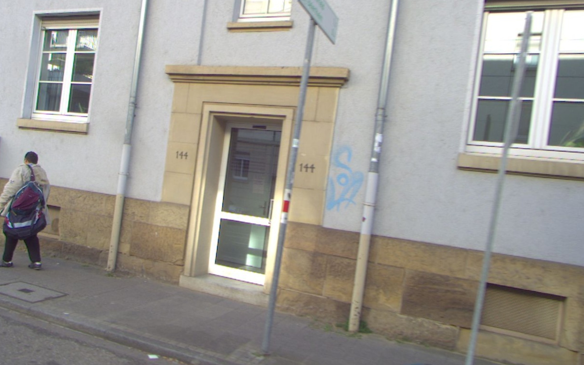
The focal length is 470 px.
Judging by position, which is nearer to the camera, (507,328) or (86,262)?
(507,328)

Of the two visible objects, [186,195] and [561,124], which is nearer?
[561,124]

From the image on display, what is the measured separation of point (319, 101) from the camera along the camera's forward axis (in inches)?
236

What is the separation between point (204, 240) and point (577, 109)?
15.2 feet

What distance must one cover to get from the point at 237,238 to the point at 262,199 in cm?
80

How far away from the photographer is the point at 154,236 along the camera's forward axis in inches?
259

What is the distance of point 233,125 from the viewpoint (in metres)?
6.89

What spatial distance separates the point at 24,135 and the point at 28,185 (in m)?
1.99

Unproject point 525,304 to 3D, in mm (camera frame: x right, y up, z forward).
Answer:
(2470, -1266, 5358)

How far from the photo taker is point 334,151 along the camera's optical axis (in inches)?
234

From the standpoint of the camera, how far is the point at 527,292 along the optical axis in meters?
5.35

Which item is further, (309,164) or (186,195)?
(186,195)

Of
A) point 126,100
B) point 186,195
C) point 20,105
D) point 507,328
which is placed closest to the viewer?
point 507,328

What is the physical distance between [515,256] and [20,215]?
596cm

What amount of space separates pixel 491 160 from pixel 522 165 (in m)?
0.29

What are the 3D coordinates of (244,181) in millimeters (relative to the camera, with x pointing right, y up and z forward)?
(-864, 21, 8310)

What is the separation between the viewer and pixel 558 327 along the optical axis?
5292mm

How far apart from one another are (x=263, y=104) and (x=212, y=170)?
3.87ft

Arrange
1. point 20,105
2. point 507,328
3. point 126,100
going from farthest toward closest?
point 20,105 > point 126,100 > point 507,328

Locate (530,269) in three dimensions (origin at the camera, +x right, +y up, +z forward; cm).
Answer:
(244, -88, 523)

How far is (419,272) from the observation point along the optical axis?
18.1 feet

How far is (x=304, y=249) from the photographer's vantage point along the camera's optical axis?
5.91 meters

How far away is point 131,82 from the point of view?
6.92 metres
